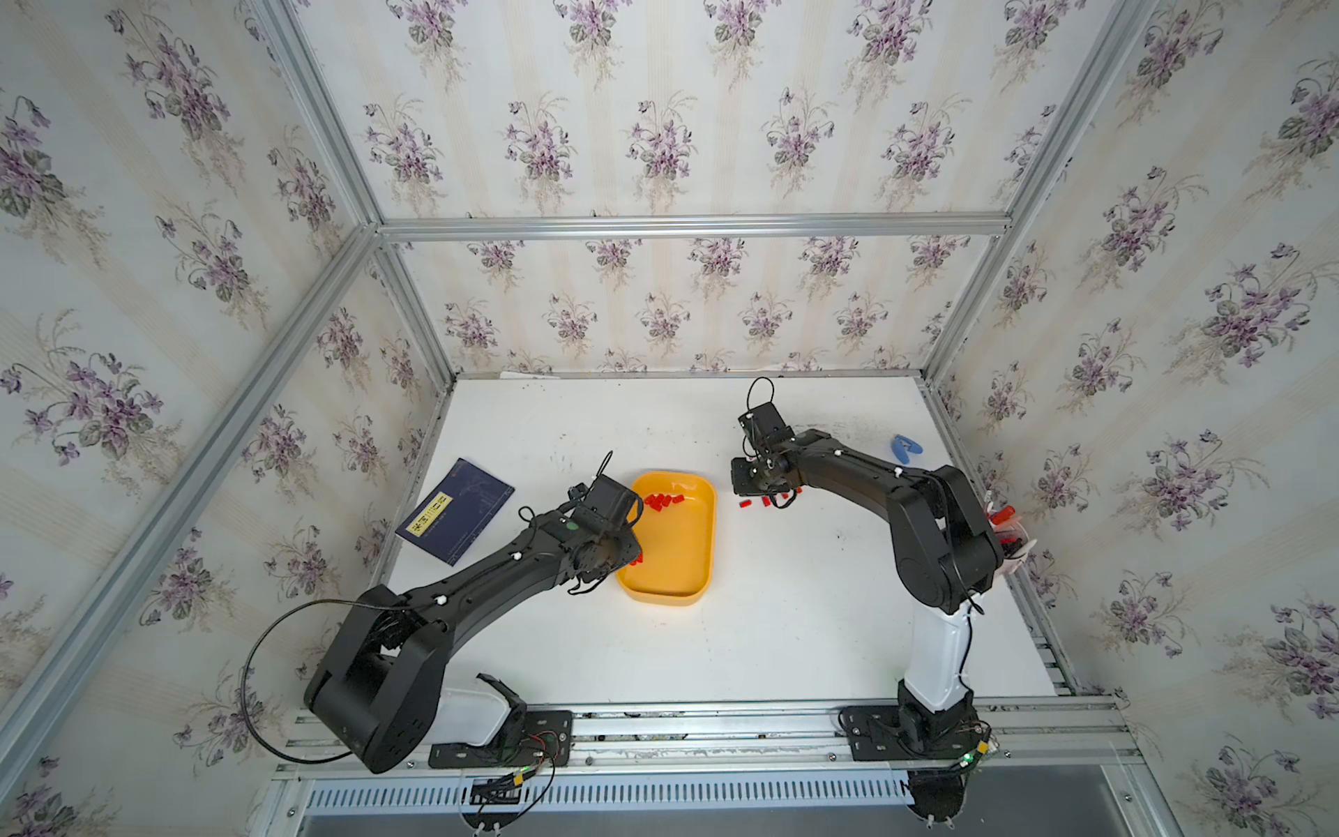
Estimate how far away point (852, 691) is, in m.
0.799
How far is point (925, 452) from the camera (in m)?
1.089
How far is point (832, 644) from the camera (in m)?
0.840
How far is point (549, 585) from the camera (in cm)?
58.4
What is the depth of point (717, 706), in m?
0.781
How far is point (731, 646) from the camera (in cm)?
83.6
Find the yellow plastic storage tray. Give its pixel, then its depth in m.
(678, 567), 0.912 m
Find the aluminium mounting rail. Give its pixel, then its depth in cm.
(1042, 735), 76.3 cm
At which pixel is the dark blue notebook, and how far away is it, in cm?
(459, 510), 98.2 cm
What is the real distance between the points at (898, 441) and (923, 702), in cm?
56.5
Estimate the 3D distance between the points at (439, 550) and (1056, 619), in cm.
111.7
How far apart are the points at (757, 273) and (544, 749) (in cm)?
93.5
